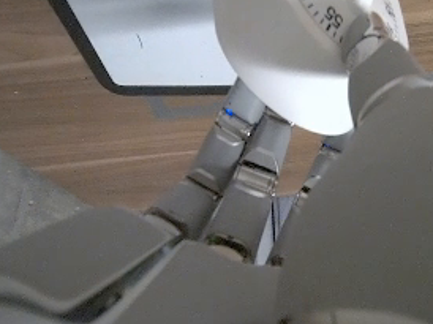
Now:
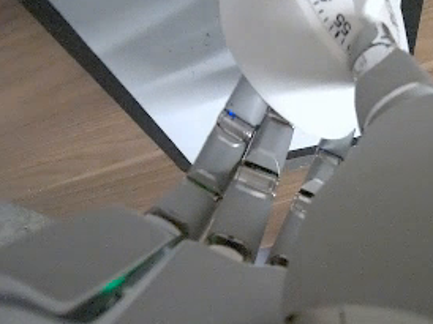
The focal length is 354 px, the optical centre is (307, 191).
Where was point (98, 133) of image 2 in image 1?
[12, 18]
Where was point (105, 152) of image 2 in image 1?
[17, 44]
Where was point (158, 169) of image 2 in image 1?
[75, 80]
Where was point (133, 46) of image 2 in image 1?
out of view
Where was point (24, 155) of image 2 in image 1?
out of view
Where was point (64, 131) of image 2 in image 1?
out of view
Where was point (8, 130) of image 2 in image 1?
out of view
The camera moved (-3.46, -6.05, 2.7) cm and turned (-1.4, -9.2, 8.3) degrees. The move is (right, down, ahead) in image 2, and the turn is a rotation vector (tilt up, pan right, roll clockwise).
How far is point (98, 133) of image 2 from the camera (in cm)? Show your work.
Match in image 1: (12, 18)
Lens distortion: small, but non-square pixels can throw off triangulation
Estimated depth ≈ 29.2 cm
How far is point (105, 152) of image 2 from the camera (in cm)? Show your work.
Match in image 1: (17, 44)
Lens distortion: small, but non-square pixels can throw off triangulation
Estimated depth ≈ 31.6 cm
